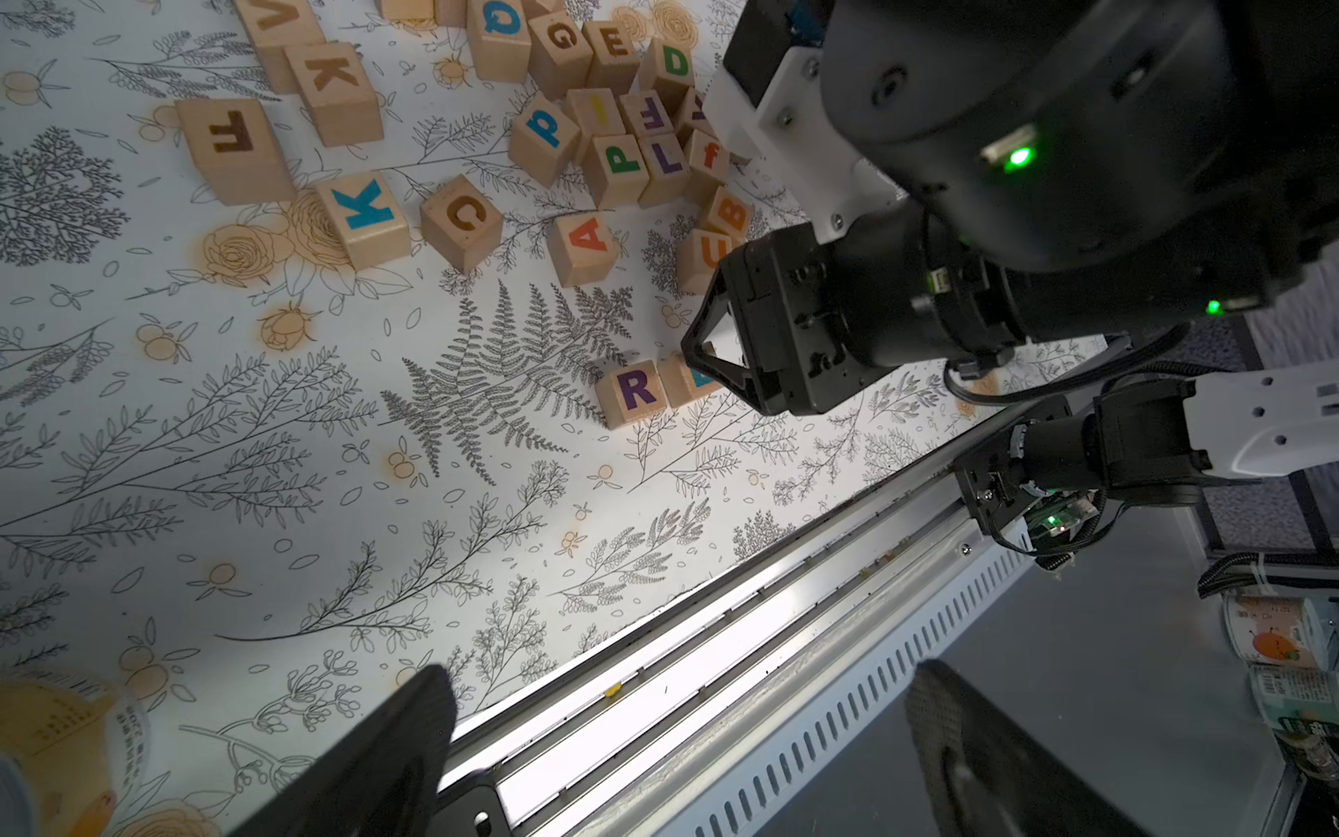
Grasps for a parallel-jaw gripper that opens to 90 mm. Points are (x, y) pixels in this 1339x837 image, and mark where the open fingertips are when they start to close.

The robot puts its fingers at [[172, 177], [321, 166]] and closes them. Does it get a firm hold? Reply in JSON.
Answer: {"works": true}

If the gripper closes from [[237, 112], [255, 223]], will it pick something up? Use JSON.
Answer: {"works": true}

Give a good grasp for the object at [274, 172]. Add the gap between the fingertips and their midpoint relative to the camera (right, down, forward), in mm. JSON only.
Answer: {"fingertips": [[176, 171], [315, 163]], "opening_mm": 54, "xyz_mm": [-208, -114, 228]}

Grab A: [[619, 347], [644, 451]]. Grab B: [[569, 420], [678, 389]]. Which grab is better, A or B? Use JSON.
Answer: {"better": "A", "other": "blocked"}

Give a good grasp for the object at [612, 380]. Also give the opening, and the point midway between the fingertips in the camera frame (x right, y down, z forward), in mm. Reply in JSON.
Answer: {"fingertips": [[583, 375], [659, 431]], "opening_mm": 58, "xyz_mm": [-33, -7, 291]}

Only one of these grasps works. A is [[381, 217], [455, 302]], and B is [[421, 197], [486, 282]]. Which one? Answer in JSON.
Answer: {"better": "B", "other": "slips"}

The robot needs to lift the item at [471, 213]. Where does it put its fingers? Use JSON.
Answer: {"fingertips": [[437, 302], [484, 174]]}

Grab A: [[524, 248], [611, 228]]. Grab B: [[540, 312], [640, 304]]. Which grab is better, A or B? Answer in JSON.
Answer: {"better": "A", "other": "misses"}

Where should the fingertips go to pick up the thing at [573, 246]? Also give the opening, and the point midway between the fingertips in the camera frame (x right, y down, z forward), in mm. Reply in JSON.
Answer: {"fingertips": [[526, 265], [625, 252]], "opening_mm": 65, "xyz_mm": [-61, -92, 294]}

